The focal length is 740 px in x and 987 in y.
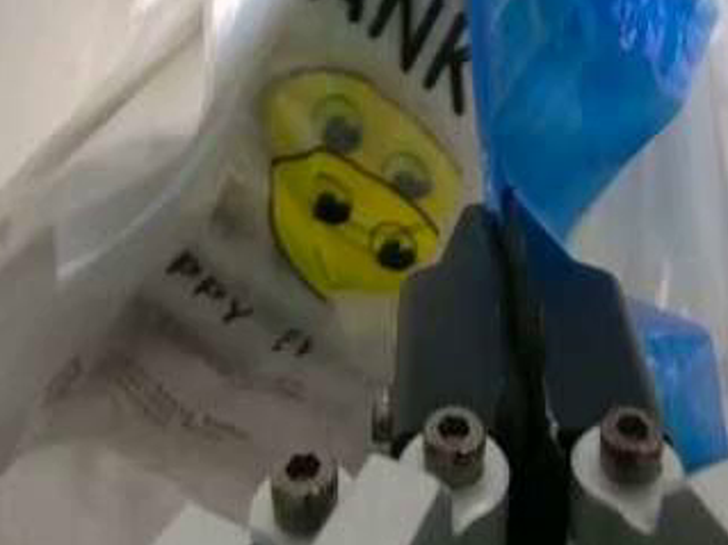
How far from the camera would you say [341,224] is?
35.3 cm

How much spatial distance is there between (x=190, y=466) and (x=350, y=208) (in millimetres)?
147

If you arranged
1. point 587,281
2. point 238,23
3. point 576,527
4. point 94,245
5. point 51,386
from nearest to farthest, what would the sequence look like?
point 576,527 → point 587,281 → point 238,23 → point 94,245 → point 51,386

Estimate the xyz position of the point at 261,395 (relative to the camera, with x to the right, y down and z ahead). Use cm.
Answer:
(-5.2, 4.7, 39.1)

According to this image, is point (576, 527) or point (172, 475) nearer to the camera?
point (576, 527)

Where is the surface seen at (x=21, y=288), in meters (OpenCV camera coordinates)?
(-0.122, 0.004, 0.277)

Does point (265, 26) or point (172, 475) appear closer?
point (265, 26)

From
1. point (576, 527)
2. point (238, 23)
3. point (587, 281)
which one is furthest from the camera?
point (238, 23)

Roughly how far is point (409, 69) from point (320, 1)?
0.144 ft

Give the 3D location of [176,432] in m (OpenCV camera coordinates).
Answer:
(-0.097, 0.062, 0.400)

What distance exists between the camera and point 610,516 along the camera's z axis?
0.08 metres

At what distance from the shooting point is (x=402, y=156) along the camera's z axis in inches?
13.34

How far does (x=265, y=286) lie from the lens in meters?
0.36

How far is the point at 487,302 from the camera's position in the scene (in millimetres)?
115

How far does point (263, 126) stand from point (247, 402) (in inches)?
4.58

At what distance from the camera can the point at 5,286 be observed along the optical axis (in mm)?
280

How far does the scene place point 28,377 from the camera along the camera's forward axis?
0.35 metres

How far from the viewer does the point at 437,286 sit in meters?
0.12

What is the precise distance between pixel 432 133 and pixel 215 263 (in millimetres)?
112

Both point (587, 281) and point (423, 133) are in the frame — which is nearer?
point (587, 281)

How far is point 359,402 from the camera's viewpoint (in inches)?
15.70

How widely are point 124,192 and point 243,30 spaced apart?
0.08 m

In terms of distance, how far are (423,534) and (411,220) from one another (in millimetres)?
280
